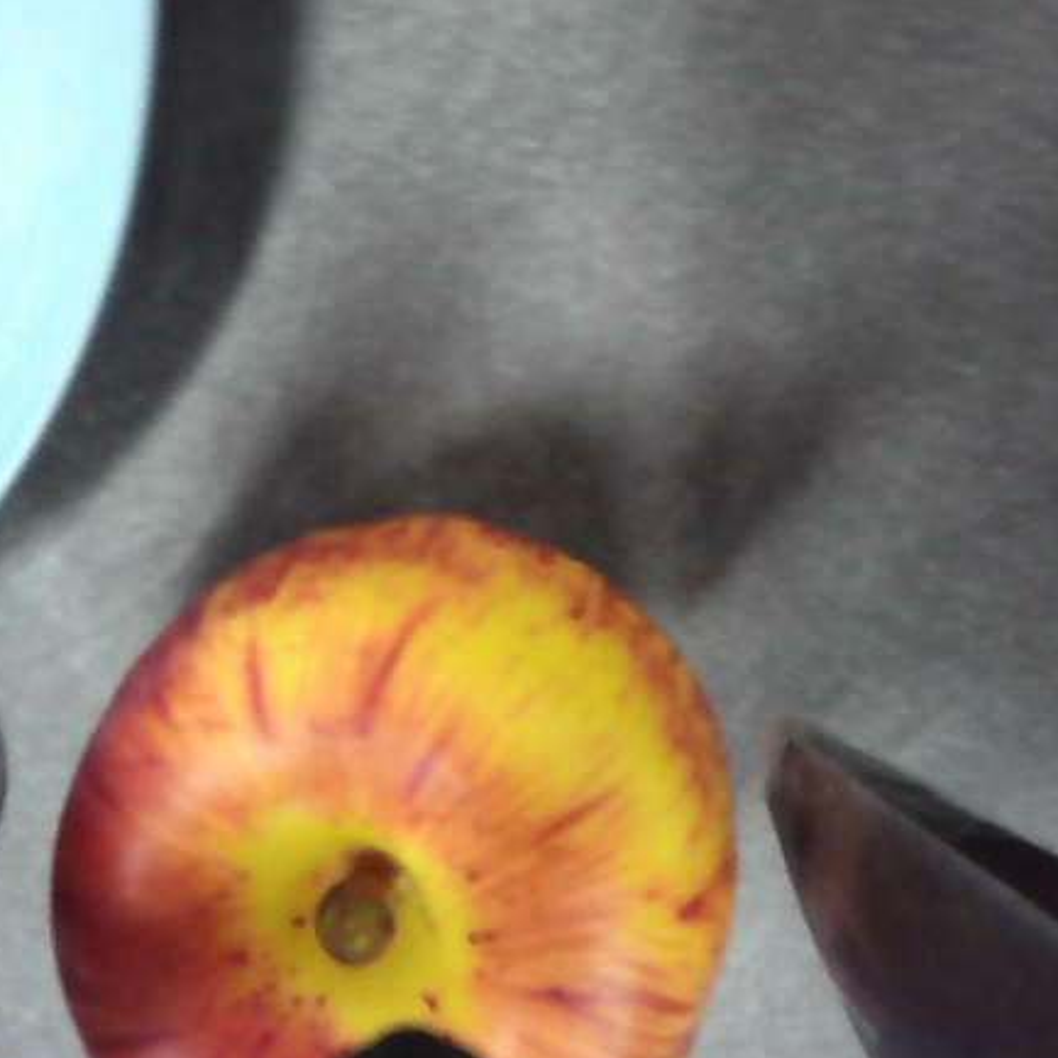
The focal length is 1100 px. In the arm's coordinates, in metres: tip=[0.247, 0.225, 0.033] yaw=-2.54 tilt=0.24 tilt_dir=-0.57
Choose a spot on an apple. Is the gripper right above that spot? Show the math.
Apple: at (399, 807)
Going straight down, the gripper lands at: (392, 746)
Error right in the image ≈ 0.004 m
Error up in the image ≈ 0.007 m (measured in the arm's xy plane; from this camera angle, the point appears below the landing spot)
Image right, in the arm's axes = (cos(yaw), sin(yaw)) = (cos(-2.54), sin(-2.54)) = (-0.824, -0.566)
Image up, in the arm's axes = (-sin(yaw), cos(yaw)) = (0.566, -0.824)
Move = error right × image right + error up × image up = 0.004 × (-0.824, -0.566) + 0.007 × (0.566, -0.824) = (0.001, -0.008) m
Goal = tip + move = (0.247, 0.225) + (0.001, -0.008) = (0.248, 0.217) m
Distance to move = √(0.001² + (-0.008)²) = 0.008 m
Lined up (within 0.02 m)? 0.008 < 0.02, so yes
